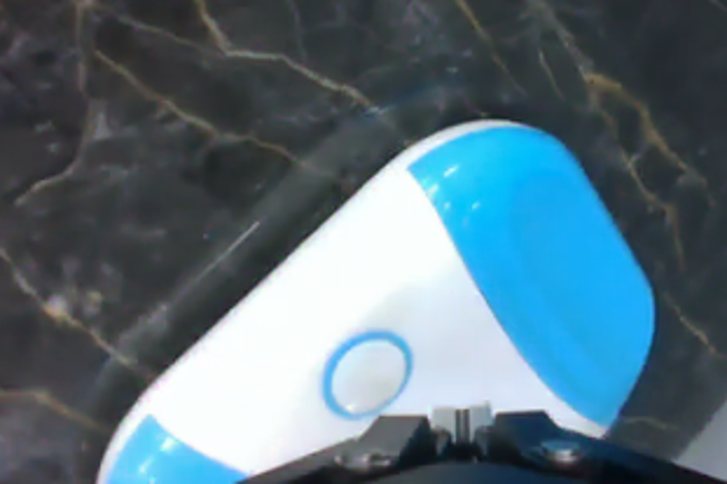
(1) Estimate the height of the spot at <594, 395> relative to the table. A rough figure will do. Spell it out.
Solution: thirty-one millimetres
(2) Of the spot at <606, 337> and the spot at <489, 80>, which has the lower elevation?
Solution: the spot at <489, 80>
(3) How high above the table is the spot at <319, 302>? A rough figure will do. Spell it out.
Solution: nineteen millimetres
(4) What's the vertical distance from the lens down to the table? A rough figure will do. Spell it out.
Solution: two hundred twenty-two millimetres
